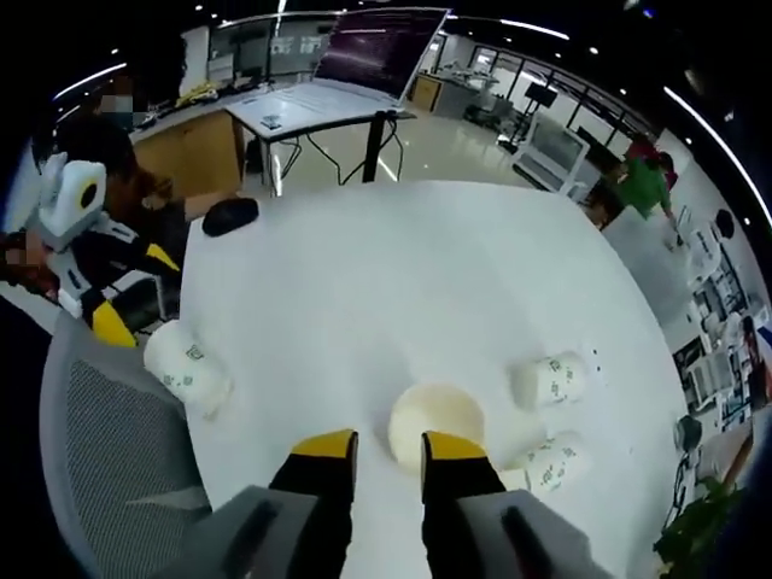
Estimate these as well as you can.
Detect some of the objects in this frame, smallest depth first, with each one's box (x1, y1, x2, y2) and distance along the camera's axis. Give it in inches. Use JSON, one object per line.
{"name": "white paper cup", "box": [388, 384, 484, 474], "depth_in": 6.5}
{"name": "white paper cup", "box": [514, 432, 592, 497], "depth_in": 7.3}
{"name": "white paper cup", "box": [510, 352, 589, 410], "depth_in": 9.4}
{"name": "black computer mouse", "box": [201, 198, 259, 236], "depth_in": 13.0}

